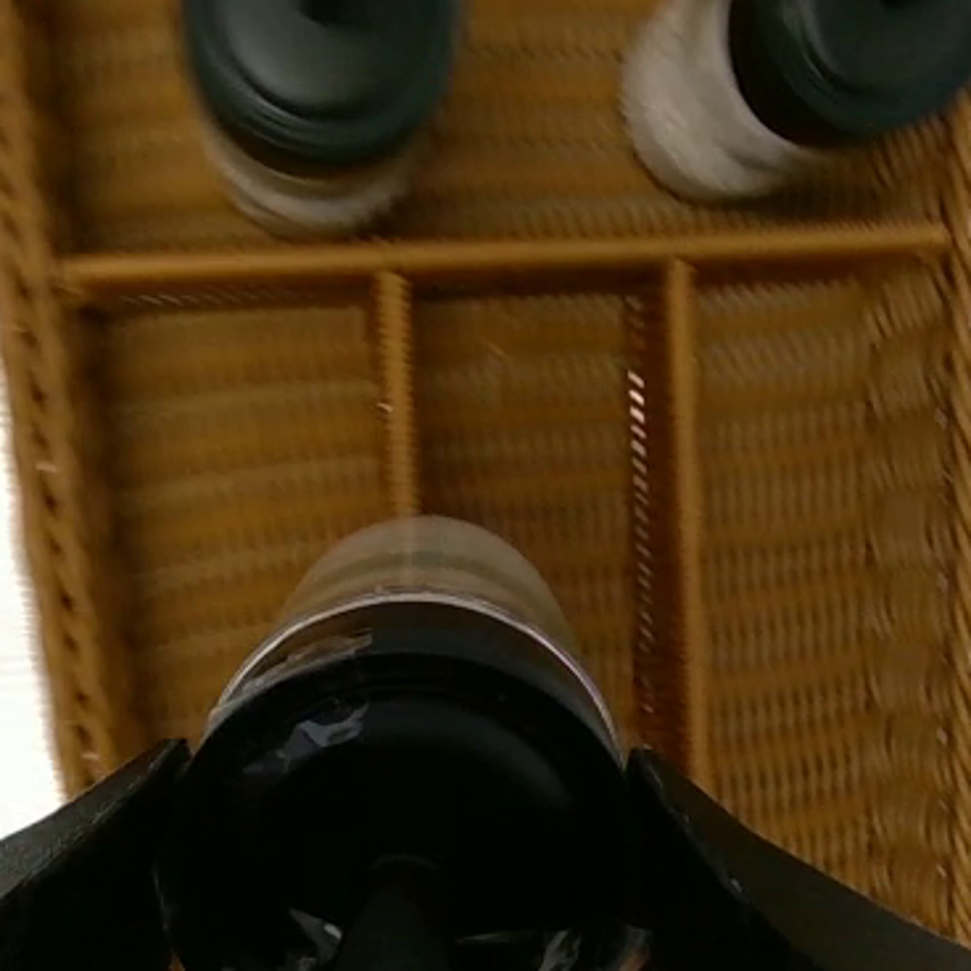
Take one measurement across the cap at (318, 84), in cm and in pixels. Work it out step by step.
True size ~ 5.2 cm
Endpoints: (199, 84), (444, 84)
Apparent size = 444 - 199 = 245 px
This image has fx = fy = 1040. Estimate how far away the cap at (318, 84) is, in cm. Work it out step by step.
Distance = focal length * true size / apparent size = 1040 * 5.2 / 245 = 22.1 cm
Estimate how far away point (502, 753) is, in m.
0.120
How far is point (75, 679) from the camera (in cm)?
28.6
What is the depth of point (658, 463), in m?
0.324
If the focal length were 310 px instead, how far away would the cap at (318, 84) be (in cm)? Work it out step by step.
Distance = focal length * true size / apparent size = 310 * 5.2 / 245 = 6.6 cm
